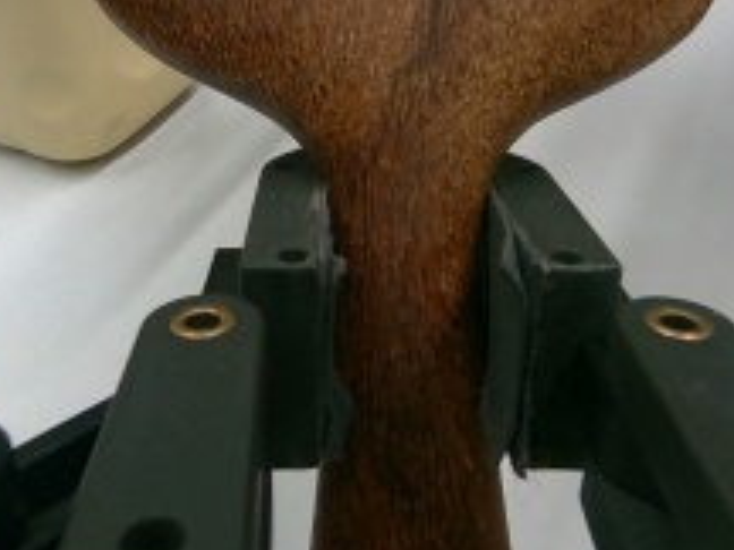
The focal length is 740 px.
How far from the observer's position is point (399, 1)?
0.078 m

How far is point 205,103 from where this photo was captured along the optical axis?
0.966 feet

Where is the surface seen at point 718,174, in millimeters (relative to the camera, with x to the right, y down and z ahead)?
(118, -34, 250)

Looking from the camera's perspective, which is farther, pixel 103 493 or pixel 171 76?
pixel 171 76

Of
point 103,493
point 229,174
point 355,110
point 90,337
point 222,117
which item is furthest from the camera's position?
point 222,117

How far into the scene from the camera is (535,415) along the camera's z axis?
0.079 metres

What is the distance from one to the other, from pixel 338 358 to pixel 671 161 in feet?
0.684

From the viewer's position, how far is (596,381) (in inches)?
2.93

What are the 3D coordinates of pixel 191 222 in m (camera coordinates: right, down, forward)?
(-0.059, -0.018, 0.245)

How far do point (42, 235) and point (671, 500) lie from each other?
0.228 m

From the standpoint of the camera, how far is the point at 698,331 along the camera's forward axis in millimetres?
71

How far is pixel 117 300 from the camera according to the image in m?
0.222

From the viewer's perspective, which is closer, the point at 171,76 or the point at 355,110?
the point at 355,110

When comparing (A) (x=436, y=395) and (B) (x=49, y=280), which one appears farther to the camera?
(B) (x=49, y=280)

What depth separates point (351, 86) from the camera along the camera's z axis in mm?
81

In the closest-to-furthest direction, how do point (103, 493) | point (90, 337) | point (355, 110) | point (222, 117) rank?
point (103, 493), point (355, 110), point (90, 337), point (222, 117)

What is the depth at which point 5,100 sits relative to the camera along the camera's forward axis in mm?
246

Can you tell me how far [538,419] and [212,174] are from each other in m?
0.204

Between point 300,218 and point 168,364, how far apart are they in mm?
24

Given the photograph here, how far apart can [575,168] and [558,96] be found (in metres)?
0.179

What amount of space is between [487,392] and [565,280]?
0.062ft

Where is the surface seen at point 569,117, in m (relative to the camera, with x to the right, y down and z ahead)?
(0.076, -0.060, 0.278)

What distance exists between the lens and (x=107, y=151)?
10.34 inches
